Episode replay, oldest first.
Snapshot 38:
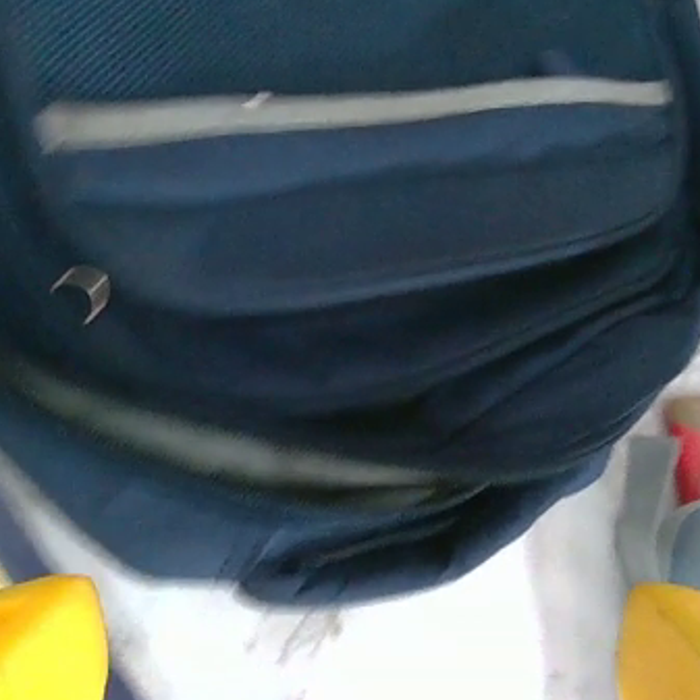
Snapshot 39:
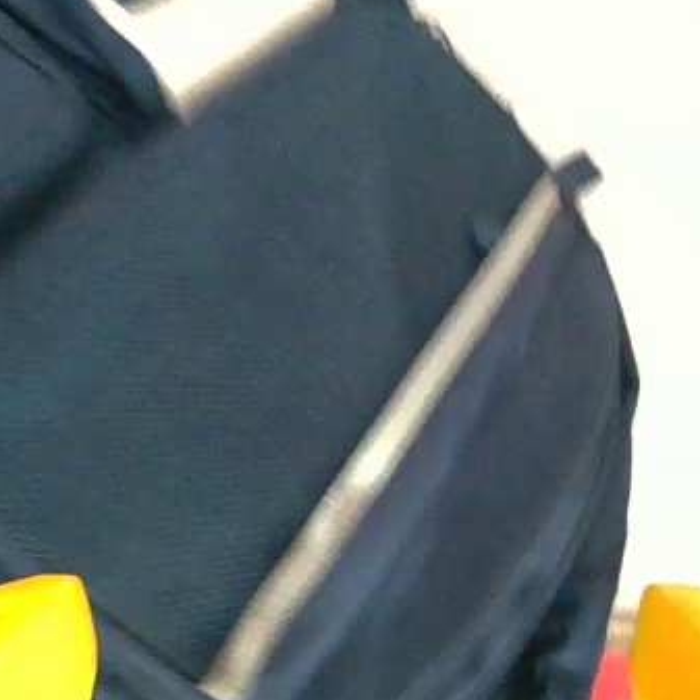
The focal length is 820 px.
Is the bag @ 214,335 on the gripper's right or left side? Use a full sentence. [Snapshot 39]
With respect to the fingers, the bag @ 214,335 is located on the left.

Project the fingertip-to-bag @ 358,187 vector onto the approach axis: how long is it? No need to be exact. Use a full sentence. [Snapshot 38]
The bag @ 358,187 lies ahead of the gripper tips, along the gripper axis, by 165 mm.

